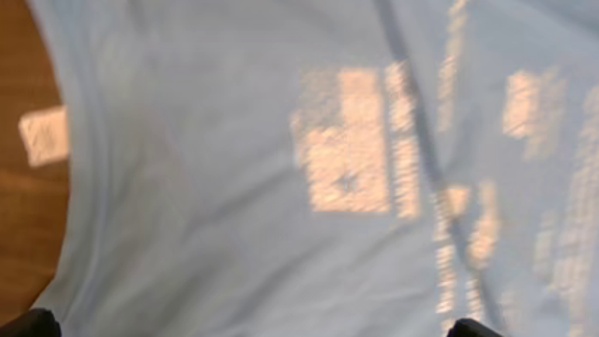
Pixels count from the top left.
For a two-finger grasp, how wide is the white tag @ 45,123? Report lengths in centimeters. 2.4
